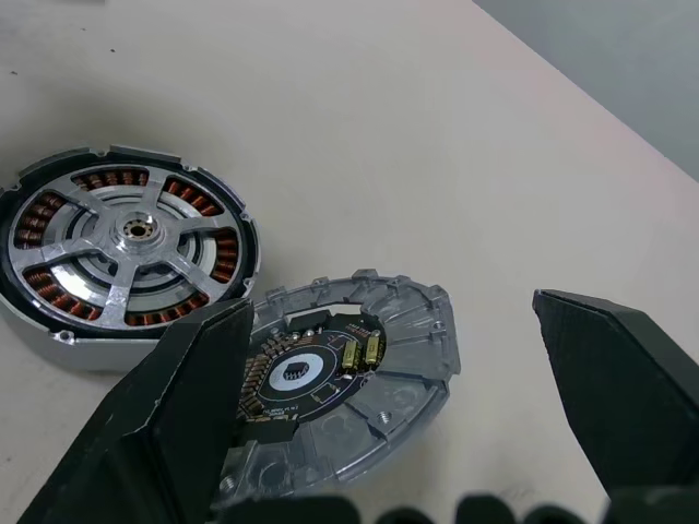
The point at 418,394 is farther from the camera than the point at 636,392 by 0.029 m.
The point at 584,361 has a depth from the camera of 0.083 m.
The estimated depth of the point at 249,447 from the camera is 0.089 m.
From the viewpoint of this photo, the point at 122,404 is 0.062 m away.
